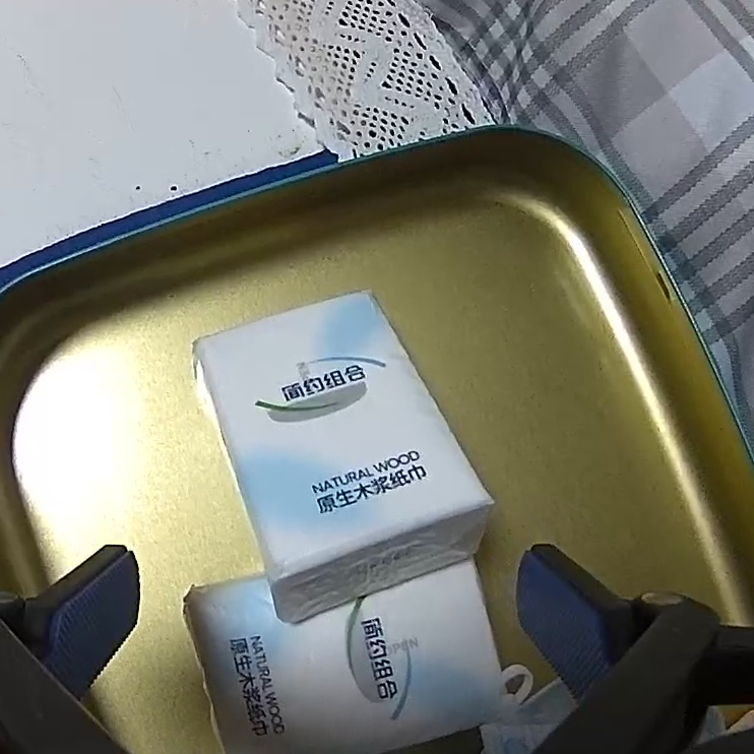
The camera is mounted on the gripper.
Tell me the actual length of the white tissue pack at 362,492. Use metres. Approximately 0.073 metres
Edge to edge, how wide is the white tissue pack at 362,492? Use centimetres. Approximately 4.8 centimetres
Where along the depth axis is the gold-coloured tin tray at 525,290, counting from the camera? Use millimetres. Approximately 225 millimetres
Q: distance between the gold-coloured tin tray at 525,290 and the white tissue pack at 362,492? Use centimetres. Approximately 9.8 centimetres
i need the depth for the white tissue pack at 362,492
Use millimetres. Approximately 159 millimetres
